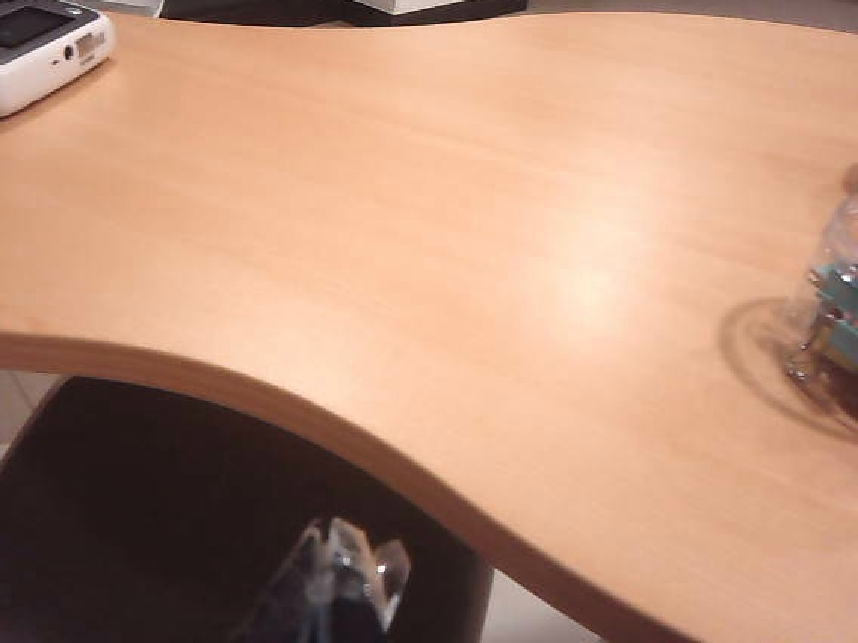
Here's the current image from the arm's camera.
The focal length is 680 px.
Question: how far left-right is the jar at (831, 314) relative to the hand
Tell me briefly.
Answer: About 7.9 inches to the right, I think.

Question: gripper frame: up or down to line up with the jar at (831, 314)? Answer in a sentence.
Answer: Move down.

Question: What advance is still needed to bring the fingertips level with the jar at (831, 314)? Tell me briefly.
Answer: About 7.6 inches.

